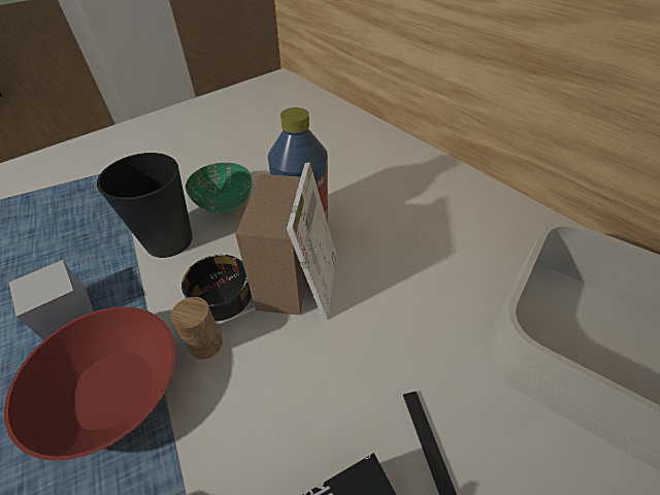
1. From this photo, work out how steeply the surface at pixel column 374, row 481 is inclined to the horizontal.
0°.
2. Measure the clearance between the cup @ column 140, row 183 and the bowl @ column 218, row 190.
0.6 inches.
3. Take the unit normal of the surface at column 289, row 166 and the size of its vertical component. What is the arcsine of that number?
33°.
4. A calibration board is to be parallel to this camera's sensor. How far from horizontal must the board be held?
42°.
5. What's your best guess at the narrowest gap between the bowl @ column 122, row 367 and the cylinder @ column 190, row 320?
0.2 inches.
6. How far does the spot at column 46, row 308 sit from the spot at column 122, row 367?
3.7 inches.
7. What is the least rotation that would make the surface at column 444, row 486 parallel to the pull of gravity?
89°.
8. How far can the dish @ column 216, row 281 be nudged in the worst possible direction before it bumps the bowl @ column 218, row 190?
3.2 inches.
